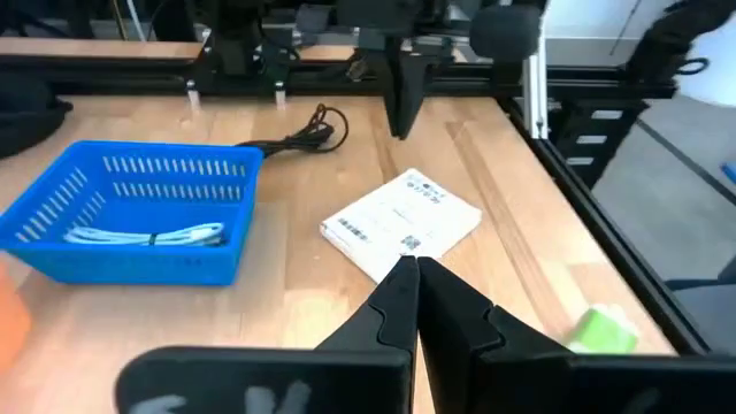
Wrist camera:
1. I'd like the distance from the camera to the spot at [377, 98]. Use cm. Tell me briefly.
Maybe 51.2 cm.
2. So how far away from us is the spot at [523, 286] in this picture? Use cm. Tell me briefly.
30.1 cm or so.
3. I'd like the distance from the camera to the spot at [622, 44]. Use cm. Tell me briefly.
About 303.1 cm from the camera.
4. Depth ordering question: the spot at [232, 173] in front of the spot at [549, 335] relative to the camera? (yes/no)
no
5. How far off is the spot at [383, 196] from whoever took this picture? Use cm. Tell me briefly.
Approximately 34.5 cm.
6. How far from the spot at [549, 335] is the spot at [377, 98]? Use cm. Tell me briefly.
Straight line: 36.5 cm.
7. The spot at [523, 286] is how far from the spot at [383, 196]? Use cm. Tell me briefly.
It comes to 14.3 cm.
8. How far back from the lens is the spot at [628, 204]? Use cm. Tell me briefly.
The depth is 176.5 cm.
